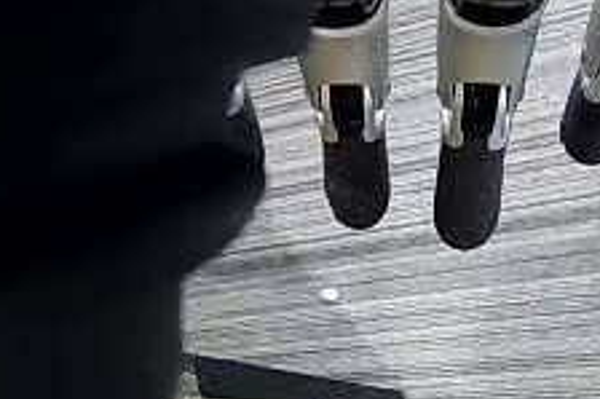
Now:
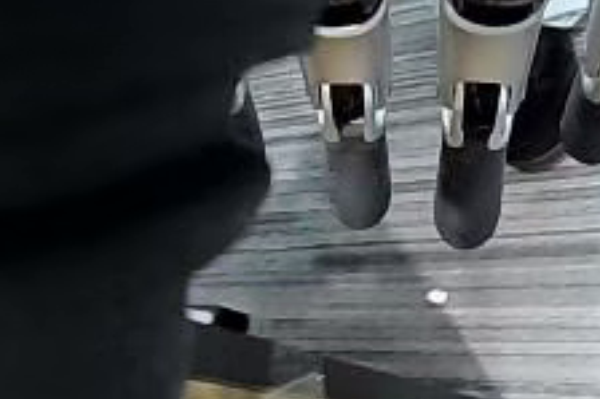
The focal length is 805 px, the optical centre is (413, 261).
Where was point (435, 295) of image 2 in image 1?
[328, 293]
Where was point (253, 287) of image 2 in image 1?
hidden
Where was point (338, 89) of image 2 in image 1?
on the gripper
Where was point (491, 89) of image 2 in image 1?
on the gripper
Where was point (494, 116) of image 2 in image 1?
on the gripper
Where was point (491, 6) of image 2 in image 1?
on the gripper
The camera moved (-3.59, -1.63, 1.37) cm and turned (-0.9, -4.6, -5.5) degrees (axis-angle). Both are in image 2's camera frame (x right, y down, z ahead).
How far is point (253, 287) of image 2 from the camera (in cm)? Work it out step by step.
Match in image 1: hidden, so can't triangulate
Estimated depth: about 77.4 cm
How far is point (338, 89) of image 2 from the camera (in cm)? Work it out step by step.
Match in image 1: it moves with the camera, so can't triangulate
Estimated depth: about 14.2 cm
